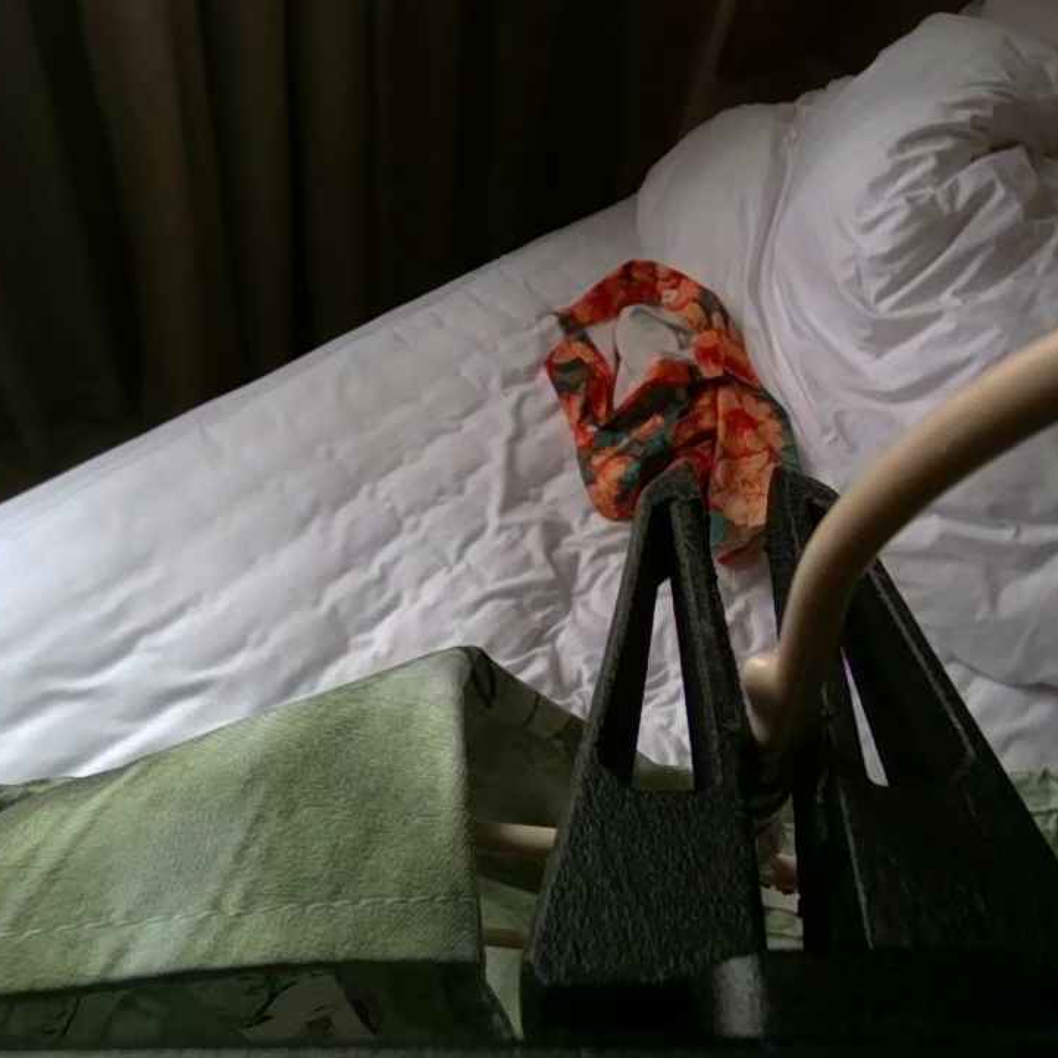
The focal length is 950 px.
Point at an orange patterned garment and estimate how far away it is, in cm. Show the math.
Position in the image: (700, 416)
Opposite edges: (580, 466), (753, 372)
Size in pixels = sqrt((753 - 580)^2 + (466 - 372)^2) = 197 px
True size: about 22.6 cm
Distance = focal length * true size / size in pixels = 950 * 22.6 / 197 = 109.0 cm
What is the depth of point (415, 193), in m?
1.872
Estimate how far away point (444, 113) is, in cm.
182.4
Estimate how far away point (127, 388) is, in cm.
177.1
